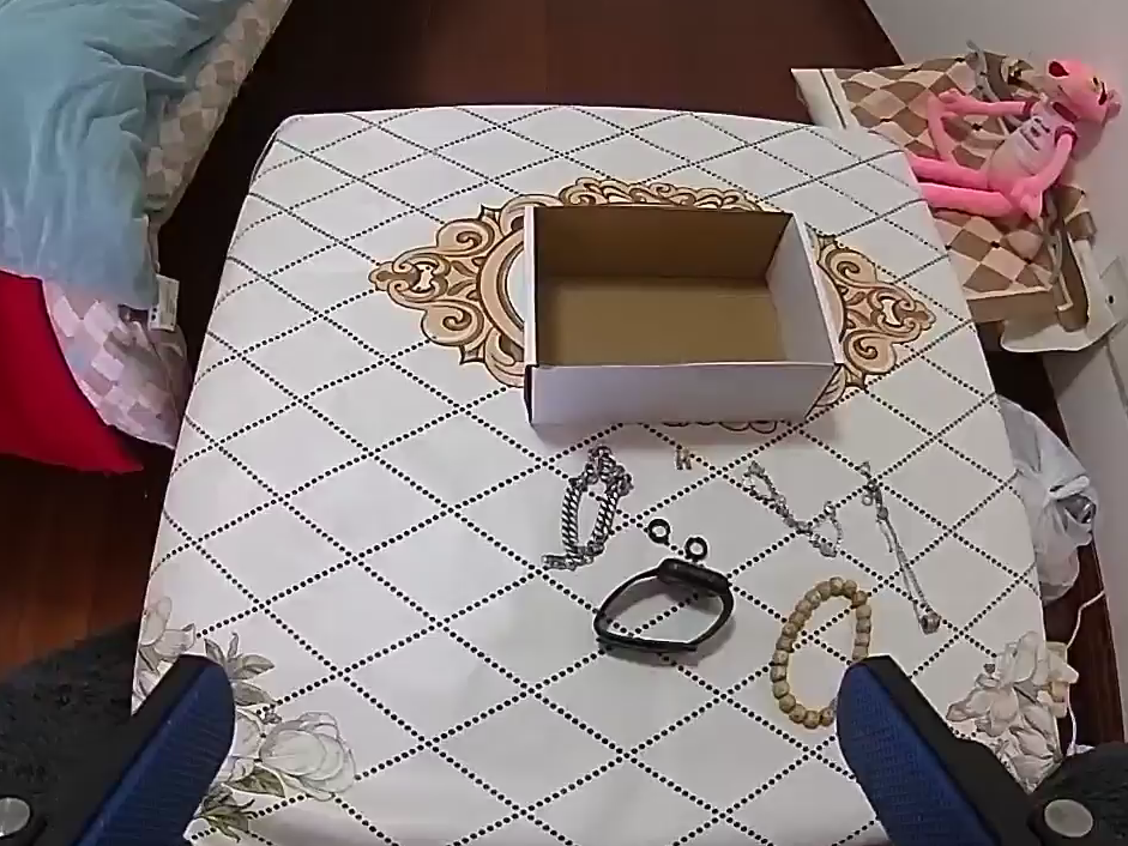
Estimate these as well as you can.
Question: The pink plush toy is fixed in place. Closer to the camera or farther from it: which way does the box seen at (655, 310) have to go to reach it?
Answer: Farther

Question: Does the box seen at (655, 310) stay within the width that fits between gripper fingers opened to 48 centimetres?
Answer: Yes

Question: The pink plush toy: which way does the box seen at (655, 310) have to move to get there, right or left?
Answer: Right

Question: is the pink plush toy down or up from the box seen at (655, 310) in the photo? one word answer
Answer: Up

